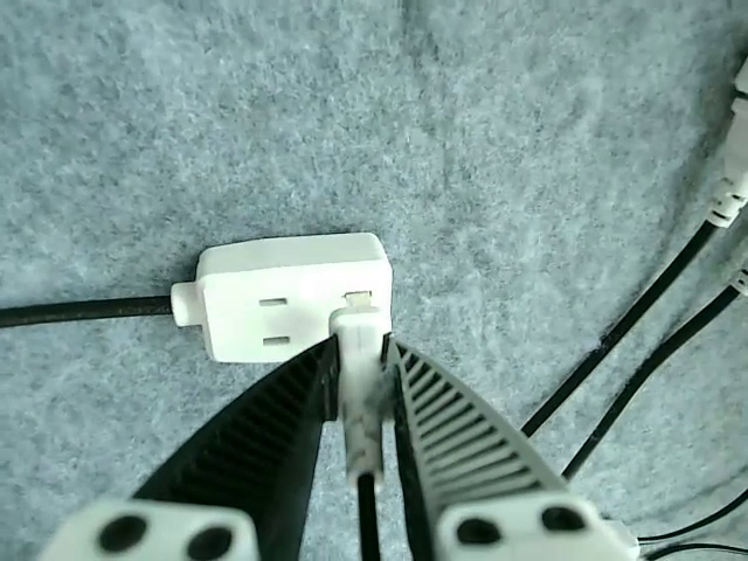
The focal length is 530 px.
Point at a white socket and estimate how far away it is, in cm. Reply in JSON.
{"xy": [270, 275], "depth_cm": 13.2}
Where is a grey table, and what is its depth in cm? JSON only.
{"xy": [526, 140], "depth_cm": 15.4}
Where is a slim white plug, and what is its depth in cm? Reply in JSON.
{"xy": [360, 403], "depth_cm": 12.1}
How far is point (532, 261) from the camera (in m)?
0.176
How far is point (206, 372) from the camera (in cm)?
16.0
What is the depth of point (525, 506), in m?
0.078
